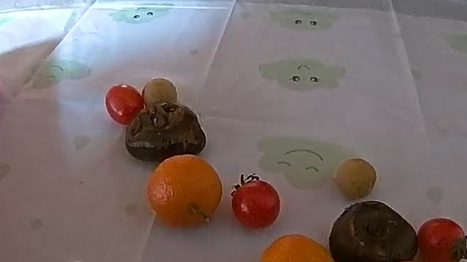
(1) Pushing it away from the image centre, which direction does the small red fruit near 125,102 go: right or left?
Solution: left
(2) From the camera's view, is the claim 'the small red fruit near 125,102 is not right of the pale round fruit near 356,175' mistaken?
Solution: no
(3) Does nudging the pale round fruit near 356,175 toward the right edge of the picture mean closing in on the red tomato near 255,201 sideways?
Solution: no
